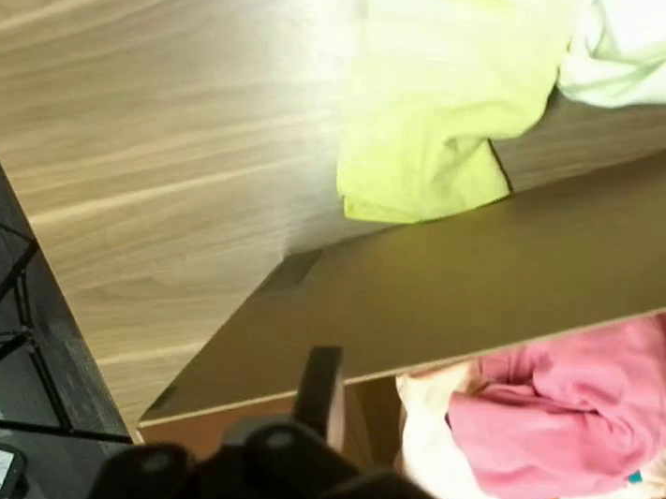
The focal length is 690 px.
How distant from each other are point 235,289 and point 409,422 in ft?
0.706

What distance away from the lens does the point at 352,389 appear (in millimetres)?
683

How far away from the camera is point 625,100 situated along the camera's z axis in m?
0.495

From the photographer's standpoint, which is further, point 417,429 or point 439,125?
point 417,429

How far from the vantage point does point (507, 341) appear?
33.5cm

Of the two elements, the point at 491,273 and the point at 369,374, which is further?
the point at 491,273

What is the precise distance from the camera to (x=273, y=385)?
394mm

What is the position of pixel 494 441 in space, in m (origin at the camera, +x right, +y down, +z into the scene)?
(0.136, 0.163, 0.565)

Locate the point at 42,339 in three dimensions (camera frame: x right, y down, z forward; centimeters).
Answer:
(-71.2, 22.4, 176.7)

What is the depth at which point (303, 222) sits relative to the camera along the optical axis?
641mm

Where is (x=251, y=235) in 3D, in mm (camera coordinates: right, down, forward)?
(-76, -13, 661)

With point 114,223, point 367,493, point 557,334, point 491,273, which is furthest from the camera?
point 114,223

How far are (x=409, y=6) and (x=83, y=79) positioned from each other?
0.308 meters

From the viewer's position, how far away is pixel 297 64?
58.8 centimetres

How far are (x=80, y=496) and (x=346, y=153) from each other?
174.9 centimetres

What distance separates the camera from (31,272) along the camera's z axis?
5.592 feet

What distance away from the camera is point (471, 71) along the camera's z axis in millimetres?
534

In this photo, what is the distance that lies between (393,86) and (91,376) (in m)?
1.456

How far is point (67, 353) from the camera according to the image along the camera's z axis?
1765 millimetres

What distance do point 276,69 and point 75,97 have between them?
19.6 centimetres

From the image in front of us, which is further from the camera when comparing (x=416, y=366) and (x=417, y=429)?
(x=417, y=429)

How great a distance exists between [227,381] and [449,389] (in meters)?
0.238

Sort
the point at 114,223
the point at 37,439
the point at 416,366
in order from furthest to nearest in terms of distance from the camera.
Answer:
the point at 37,439 → the point at 114,223 → the point at 416,366
